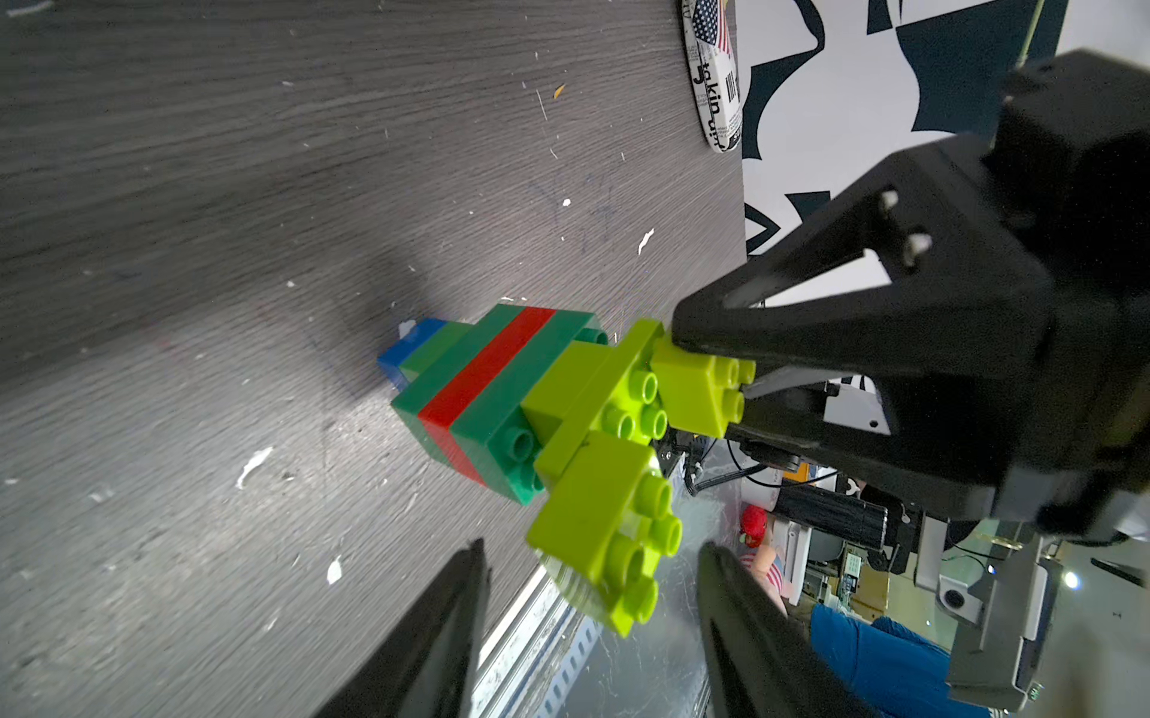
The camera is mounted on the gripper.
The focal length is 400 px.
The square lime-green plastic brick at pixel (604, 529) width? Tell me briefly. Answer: 1.2 in wide.
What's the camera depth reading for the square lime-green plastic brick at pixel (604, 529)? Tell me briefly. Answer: Around 3.5 in.
